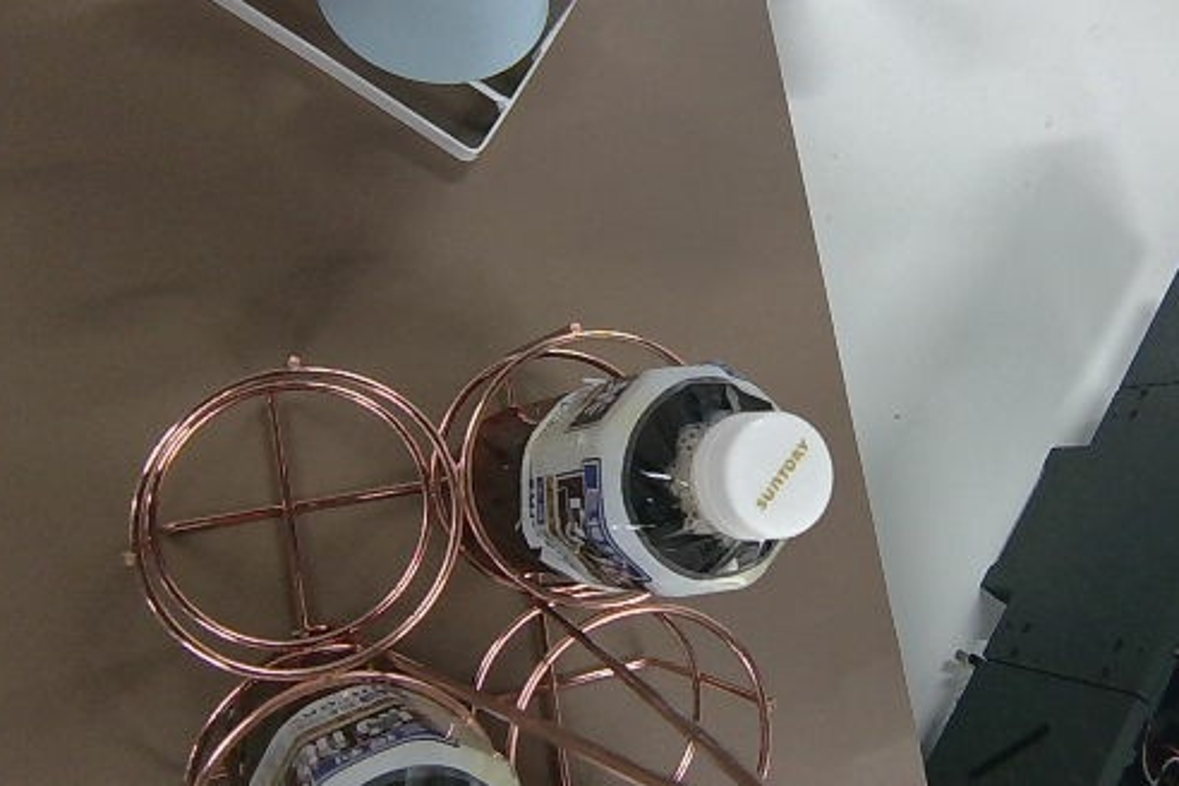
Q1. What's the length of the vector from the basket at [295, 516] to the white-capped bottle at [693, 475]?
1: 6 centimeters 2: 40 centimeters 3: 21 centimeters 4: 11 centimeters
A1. 3

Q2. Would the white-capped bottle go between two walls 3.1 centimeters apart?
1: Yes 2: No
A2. 2

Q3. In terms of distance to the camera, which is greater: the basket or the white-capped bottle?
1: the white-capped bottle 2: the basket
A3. 2

